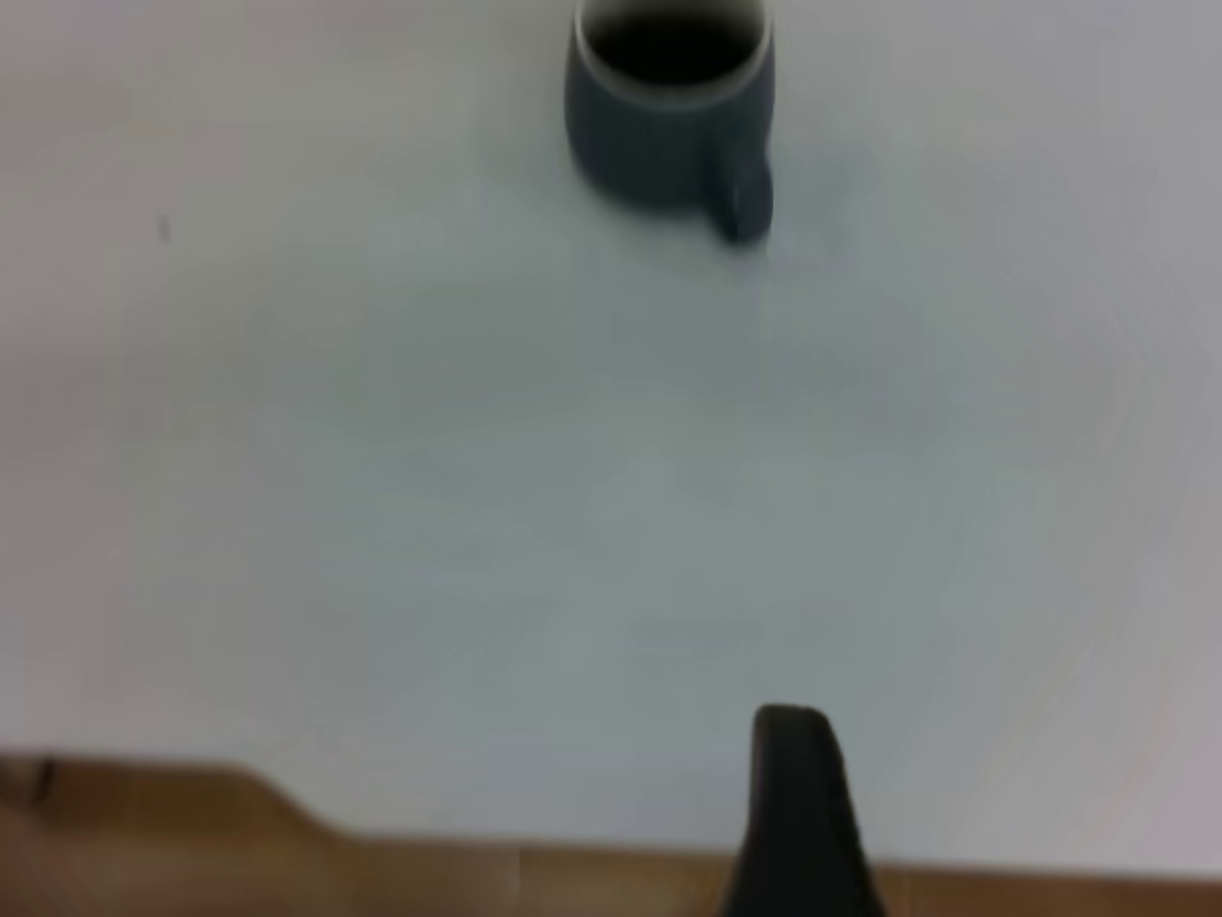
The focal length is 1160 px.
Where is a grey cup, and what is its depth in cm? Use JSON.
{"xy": [669, 113], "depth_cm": 45.9}
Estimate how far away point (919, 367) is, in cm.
52.6
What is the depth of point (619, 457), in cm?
50.7
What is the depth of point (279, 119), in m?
0.560
